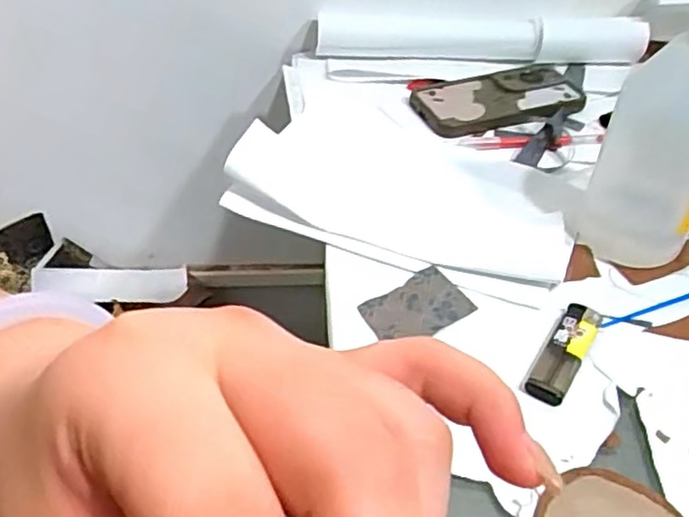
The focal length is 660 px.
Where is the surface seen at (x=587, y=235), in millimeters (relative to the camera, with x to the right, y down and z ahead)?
(181, -17, 492)

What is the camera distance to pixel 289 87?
2.169 ft

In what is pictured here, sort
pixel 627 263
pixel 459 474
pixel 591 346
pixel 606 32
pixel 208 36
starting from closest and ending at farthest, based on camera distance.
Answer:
pixel 459 474 → pixel 591 346 → pixel 627 263 → pixel 606 32 → pixel 208 36

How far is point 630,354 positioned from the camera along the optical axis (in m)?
0.41

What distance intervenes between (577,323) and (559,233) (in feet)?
0.30

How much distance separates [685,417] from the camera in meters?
0.37

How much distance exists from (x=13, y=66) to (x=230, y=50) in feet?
0.79

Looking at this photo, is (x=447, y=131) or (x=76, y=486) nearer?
(x=76, y=486)

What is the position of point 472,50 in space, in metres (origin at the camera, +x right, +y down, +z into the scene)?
(0.136, -0.221, 0.703)

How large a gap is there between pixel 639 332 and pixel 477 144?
0.748ft

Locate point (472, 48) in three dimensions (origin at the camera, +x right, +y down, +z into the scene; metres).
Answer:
(0.136, -0.223, 0.701)

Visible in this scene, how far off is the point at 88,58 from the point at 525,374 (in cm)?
53.8

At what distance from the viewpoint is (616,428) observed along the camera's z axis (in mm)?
367

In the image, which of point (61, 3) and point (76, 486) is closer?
point (76, 486)

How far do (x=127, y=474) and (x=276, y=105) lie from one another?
689 millimetres

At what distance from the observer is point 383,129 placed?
62.8 centimetres

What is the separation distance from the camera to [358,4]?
685 millimetres

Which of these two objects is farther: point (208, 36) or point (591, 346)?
point (208, 36)

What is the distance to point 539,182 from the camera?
54.0 cm

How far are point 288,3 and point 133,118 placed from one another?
0.710 feet

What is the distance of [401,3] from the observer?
0.69 metres

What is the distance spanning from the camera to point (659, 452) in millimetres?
356

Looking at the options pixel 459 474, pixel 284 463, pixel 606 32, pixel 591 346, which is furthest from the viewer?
pixel 606 32
